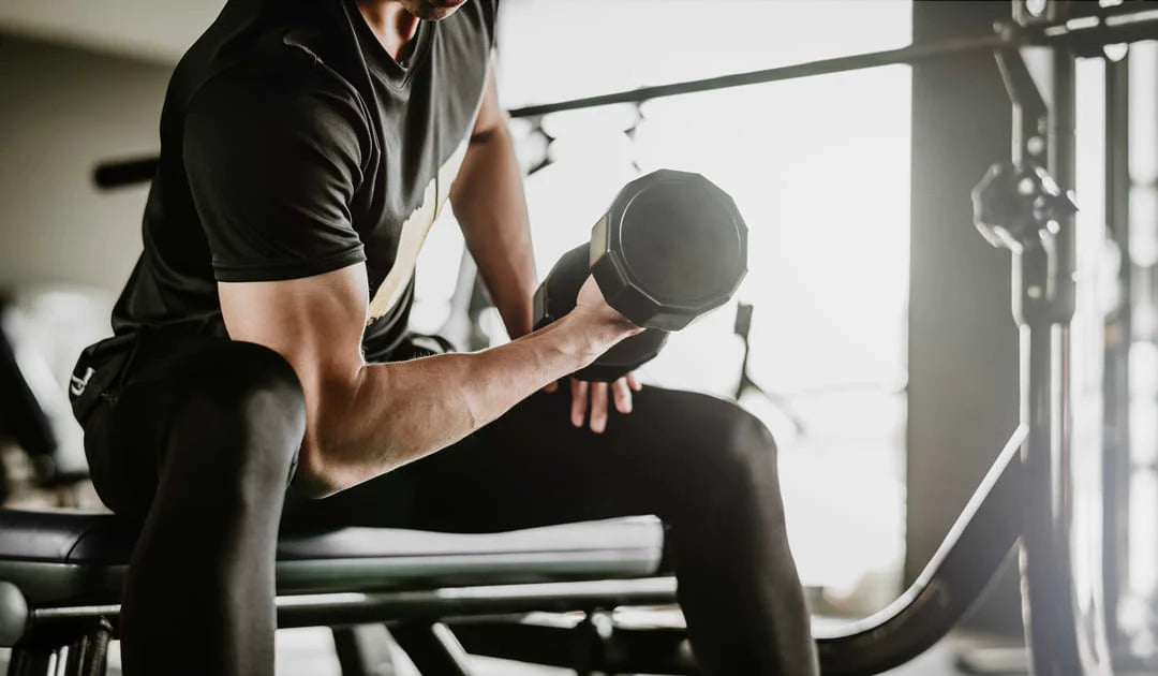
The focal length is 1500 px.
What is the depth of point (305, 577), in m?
1.429
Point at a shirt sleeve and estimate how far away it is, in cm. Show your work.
Pixel: (273, 178)
Opposite edges: (246, 82), (303, 276)
Size in the image = sqrt((303 - 246)^2 + (276 - 82)^2) = 202 px
Physical size ≈ 18.4 cm
Distance = focal length * physical size / size in the image = 1500 * 18.4 / 202 = 136.6 cm
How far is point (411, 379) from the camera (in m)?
1.423
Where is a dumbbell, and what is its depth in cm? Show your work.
Pixel: (653, 264)
Opposite edges: (573, 373), (727, 195)
Size in the image = sqrt((727 - 573)^2 + (373 - 195)^2) = 235 px
Physical size ≈ 22.4 cm
Distance = focal length * physical size / size in the image = 1500 * 22.4 / 235 = 143.0 cm
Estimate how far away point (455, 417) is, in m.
1.423
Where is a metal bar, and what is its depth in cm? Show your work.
Pixel: (429, 601)
Opposite edges: (34, 619), (674, 591)
Size in the image = sqrt((674 - 34)^2 + (619 - 591)^2) = 641 px
Physical size ≈ 68.1 cm
Distance = focal length * physical size / size in the image = 1500 * 68.1 / 641 = 159.4 cm
